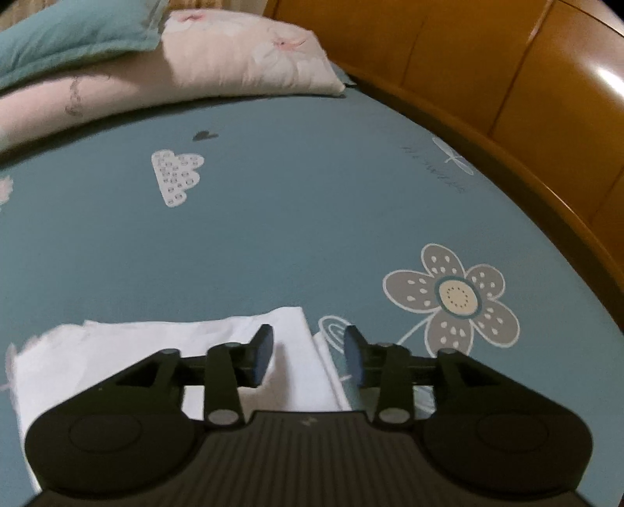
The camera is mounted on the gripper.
Measured from the camera, the spot at column 146, row 289 is 22.1 centimetres away.
Between the spot at column 90, row 236 and the spot at column 111, row 346, the one lying at greater depth is the spot at column 90, row 236.
The real-world distance between the spot at column 146, row 289 and the spot at column 358, row 314 is approximately 18.2 centimetres.
The distance between the lens and the spot at column 410, row 178 is 40.3 centimetres.
The distance between the lens and the spot at column 358, row 314 is 24.0 centimetres.
Of the spot at column 272, row 218 and the spot at column 96, row 409, the one farther from the camera is the spot at column 272, row 218.
The segment joining the spot at column 111, row 346 and the spot at column 96, row 409 has a length of 15.5 centimetres.
